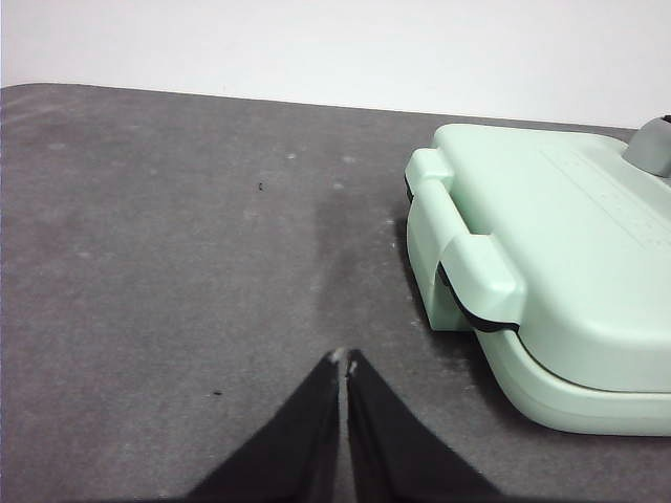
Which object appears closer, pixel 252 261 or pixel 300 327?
pixel 300 327

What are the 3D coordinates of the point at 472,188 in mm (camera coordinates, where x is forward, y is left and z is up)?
(298, -80, 40)

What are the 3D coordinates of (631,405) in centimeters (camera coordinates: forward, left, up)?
(21.2, -12.8, -6.8)

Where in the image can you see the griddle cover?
[566, 241]

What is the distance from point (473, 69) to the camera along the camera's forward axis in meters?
0.68

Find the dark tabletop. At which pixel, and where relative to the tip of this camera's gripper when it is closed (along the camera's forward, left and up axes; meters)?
[157, 263], offset (0.215, 0.132, 0.022)

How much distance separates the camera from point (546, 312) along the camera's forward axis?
20.6 centimetres

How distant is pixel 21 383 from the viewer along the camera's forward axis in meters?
0.24

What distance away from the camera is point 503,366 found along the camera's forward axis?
233 mm

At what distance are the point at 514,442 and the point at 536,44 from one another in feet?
1.97

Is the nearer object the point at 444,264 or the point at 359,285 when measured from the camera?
the point at 444,264

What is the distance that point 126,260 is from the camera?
338 mm

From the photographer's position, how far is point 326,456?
0.10m

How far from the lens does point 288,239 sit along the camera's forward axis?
382 mm

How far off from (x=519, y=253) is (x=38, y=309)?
0.28 meters

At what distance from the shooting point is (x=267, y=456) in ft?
0.25

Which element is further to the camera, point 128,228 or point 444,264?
point 128,228

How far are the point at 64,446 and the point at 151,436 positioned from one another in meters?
0.04

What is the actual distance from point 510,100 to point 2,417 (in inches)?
27.72
